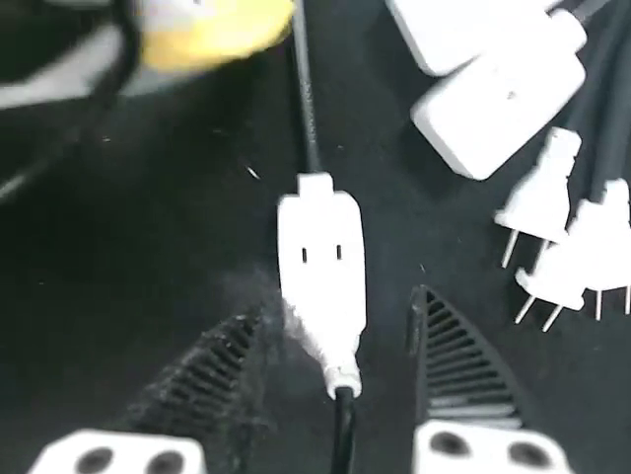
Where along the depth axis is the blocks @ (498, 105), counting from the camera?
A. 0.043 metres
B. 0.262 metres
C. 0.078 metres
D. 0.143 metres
D

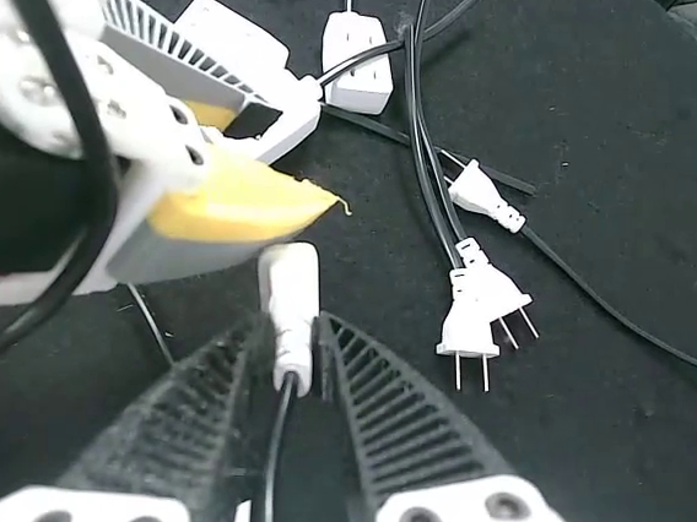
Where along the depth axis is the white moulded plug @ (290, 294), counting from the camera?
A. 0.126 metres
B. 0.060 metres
A

